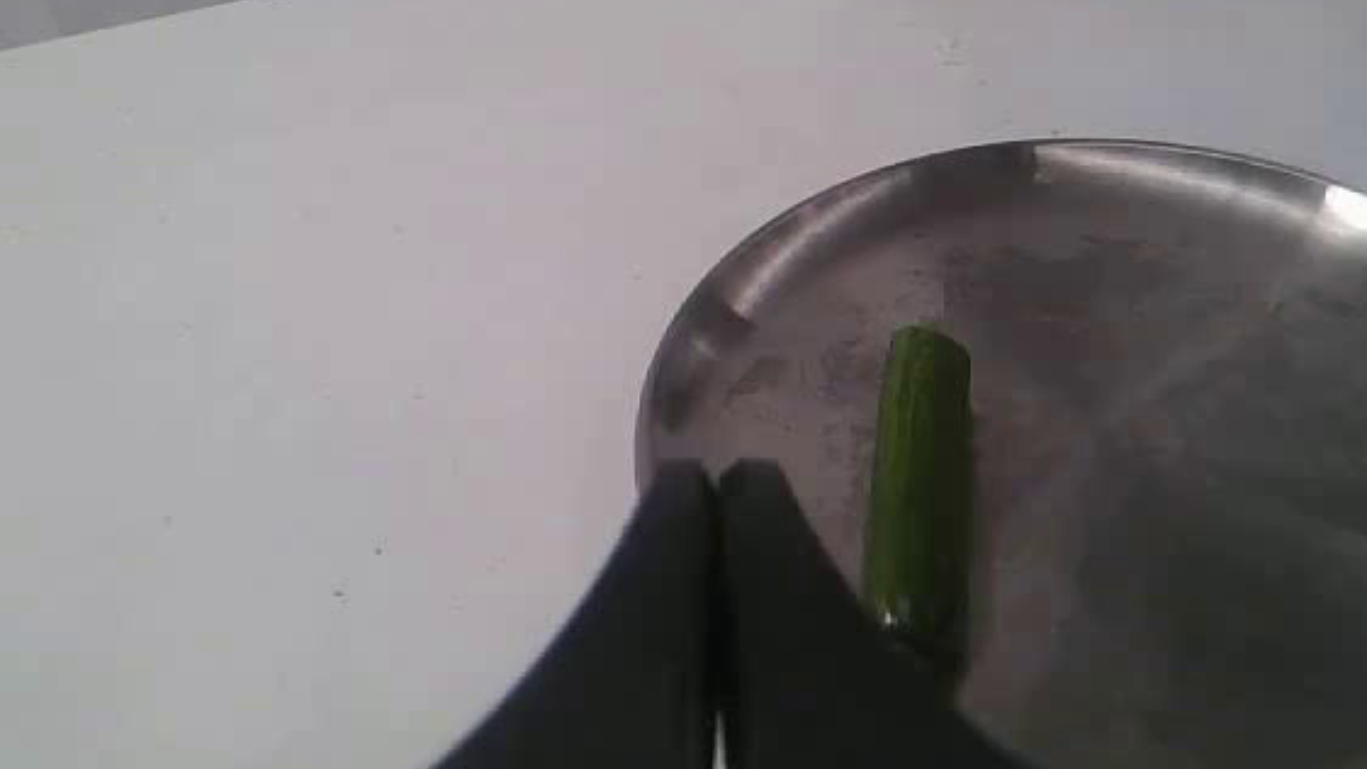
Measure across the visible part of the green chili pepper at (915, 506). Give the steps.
Real size ≈ 2.5 cm
Opposite edges: (869, 503), (971, 510)
Apparent size = √((971 − 869)² + (510 − 503)²) = 102 px
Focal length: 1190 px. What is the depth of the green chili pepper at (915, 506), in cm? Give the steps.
Depth = focal length × real size ÷ apparent size = 1190 × 2.5 ÷ 102 = 29.2 cm
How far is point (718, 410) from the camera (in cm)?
33.6
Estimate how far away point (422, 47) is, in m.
0.590
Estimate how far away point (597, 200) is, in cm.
44.9
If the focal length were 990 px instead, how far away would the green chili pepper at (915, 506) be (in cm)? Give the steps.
Depth = focal length × real size ÷ apparent size = 990 × 2.5 ÷ 102 = 24.3 cm
